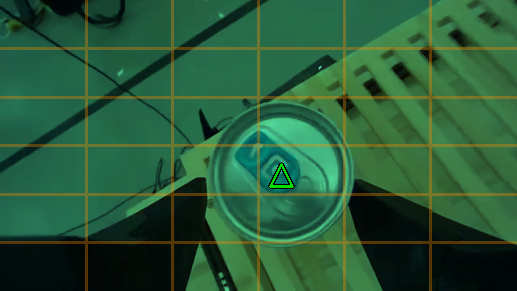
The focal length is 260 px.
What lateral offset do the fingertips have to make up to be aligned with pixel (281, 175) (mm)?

That's 3 mm left.

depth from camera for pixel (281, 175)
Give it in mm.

It's 90 mm away.

